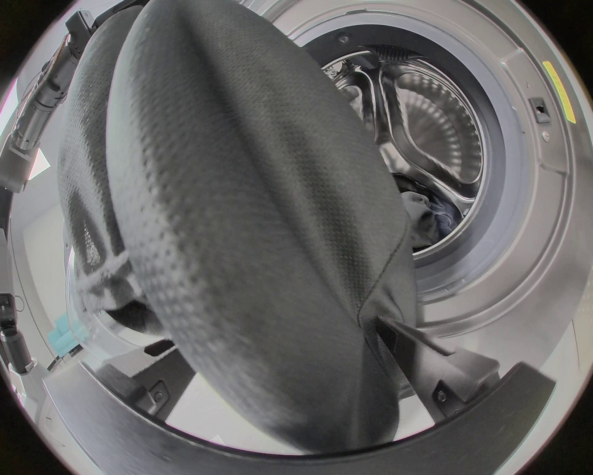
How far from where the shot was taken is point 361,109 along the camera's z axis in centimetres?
32.2

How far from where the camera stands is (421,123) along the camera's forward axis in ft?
0.85

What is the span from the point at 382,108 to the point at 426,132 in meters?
0.12

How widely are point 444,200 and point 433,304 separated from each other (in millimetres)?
312

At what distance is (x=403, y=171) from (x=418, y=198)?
0.454 feet

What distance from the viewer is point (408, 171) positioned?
324 mm

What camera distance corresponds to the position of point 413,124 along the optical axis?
0.880 feet

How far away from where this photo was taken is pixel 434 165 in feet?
0.92

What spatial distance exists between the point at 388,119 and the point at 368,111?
56 mm

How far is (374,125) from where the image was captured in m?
0.31

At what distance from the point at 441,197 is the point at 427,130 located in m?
0.16

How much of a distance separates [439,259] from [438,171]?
0.27m

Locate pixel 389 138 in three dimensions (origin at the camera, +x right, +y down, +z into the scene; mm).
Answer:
(216, -229, 307)

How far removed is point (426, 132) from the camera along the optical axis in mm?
262

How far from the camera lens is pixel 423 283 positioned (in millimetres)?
143

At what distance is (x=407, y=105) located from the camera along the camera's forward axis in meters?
0.26

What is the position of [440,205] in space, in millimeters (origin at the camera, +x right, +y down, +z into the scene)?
(358, -78, 315)

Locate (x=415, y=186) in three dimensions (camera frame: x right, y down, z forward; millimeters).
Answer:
(293, -124, 333)
